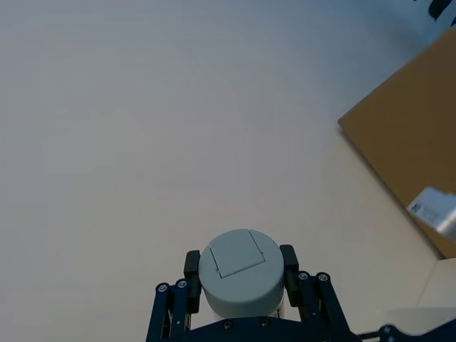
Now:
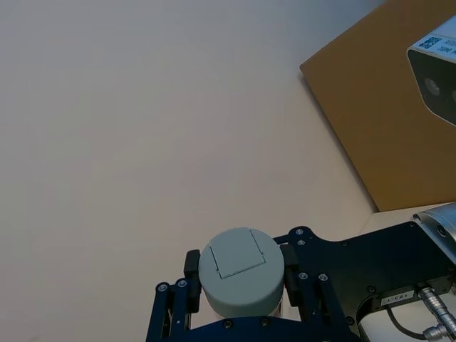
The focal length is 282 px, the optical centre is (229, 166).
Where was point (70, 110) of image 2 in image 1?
[144, 185]
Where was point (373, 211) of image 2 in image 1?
[438, 258]
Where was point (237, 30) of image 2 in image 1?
[276, 99]
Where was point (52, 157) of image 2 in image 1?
[132, 227]
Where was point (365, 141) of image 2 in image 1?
[416, 187]
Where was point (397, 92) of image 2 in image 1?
[442, 137]
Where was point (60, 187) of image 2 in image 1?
[139, 253]
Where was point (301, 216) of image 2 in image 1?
[360, 270]
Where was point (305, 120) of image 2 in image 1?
[350, 172]
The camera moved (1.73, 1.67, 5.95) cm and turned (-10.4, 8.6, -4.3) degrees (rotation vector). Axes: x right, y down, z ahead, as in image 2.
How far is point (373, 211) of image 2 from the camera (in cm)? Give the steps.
Match in image 1: (438, 258)
Lens distortion: small
With the camera's turn undone = (438, 258) rotated by (10.4, -8.6, 4.3) degrees = (367, 210)
Parallax in x = 367 - 373 = -6 px, too small to triangulate
Depth ≈ 86.7 cm
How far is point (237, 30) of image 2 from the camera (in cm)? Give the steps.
Match in image 1: (276, 99)
Lens distortion: small
With the camera's turn undone = (276, 99) rotated by (10.4, -8.6, 4.3) degrees = (242, 46)
Parallax in y = 46 - 30 = 16 px
Pixels from centre = 46 - 166 = -120 px
Depth = (focal length · move down - pixels from centre · move ahead) / parallax = (282 · 1.67 - (-120) · 5.95) / 16 = (470.94 - (-714)) / 16 = 1184.94 / 16 = 74.1 cm
